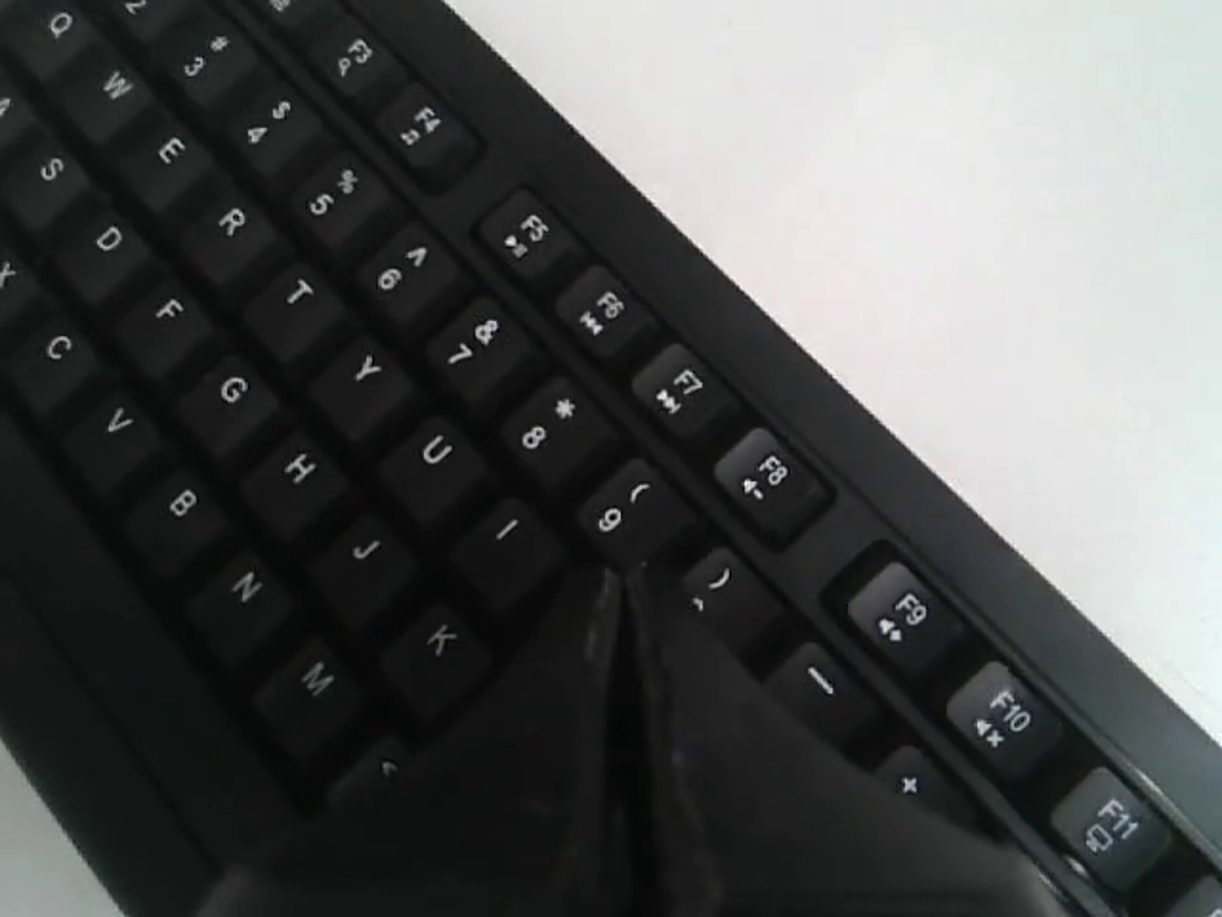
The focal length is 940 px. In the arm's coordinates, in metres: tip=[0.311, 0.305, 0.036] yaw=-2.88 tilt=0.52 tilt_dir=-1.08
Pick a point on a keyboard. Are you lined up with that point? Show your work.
Keyboard: pixel (363, 358)
Where the gripper would land: (636, 666)
Offset right in the image: about -0.046 m
Offset up in the image: about 0.049 m
Image right, in the arm's axes = (cos(yaw), sin(yaw)) = (cos(-2.88), sin(-2.88)) = (-0.966, -0.259)
Image up, in the arm's axes = (-sin(yaw), cos(yaw)) = (0.259, -0.966)
Move = offset right * image right + offset up * image up = -0.046 * (-0.966, -0.259) + 0.049 * (0.259, -0.966) = (0.057, -0.035) m
Target = tip + move = (0.311, 0.305) + (0.057, -0.035) = (0.368, 0.270) m
Distance to move = sqrt(0.057^2 + (-0.035)^2) = 0.067 m
Lined up (within 0.02 m)? 0.067 >= 0.02, so no
